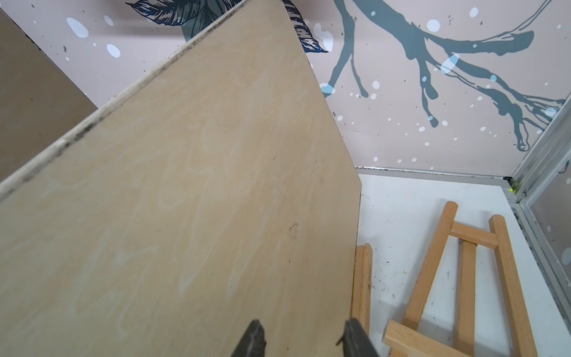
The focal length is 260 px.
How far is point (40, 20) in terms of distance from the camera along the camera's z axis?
1.657ft

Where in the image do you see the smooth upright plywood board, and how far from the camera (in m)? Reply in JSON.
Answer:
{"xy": [176, 196], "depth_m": 0.136}

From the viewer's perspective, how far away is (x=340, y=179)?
34.8cm

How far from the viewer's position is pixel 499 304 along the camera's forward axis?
336mm

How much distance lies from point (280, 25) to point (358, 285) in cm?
29.7

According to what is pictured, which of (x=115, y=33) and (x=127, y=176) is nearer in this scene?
(x=127, y=176)

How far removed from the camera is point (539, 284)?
1.136 feet

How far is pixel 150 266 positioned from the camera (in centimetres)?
11.9

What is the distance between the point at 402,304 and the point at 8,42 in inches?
19.60

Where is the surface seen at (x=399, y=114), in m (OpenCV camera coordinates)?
(0.216, -0.112, 0.475)

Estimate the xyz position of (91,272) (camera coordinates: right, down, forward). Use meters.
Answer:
(-0.072, 0.033, 0.101)

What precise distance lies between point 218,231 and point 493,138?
1.768 feet

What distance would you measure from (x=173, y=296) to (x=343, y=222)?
0.801ft

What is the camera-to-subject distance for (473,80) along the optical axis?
16.02 inches

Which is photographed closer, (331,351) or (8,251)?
(8,251)

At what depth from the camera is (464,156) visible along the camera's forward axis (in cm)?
49.8

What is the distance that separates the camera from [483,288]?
1.158ft

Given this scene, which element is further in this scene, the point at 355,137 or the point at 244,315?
the point at 355,137
